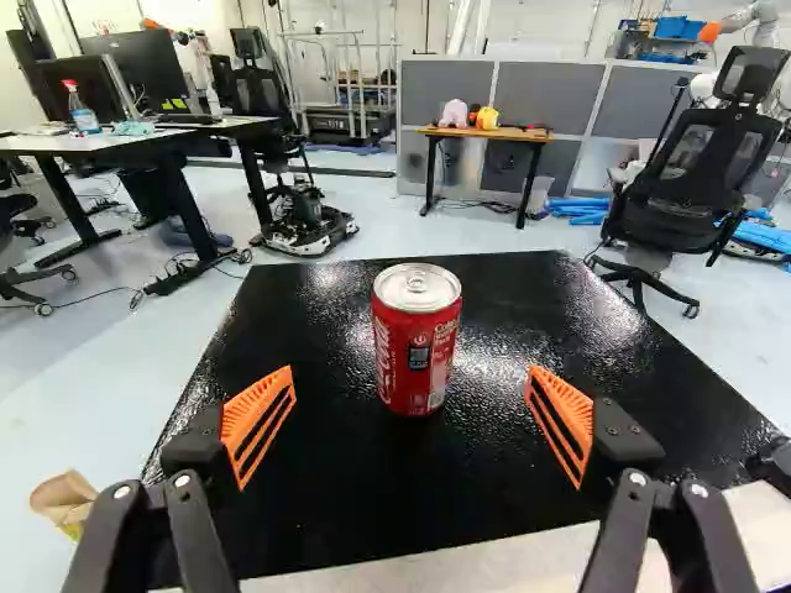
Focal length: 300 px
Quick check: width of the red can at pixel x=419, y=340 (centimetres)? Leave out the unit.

5.3

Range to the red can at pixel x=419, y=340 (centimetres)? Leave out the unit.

18.2

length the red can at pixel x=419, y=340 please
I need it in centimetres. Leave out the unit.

11.5

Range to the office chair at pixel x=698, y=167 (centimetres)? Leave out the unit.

122.5

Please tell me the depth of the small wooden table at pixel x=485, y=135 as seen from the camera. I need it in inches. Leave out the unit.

86.1

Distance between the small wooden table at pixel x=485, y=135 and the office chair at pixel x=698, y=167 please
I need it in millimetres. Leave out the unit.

1359

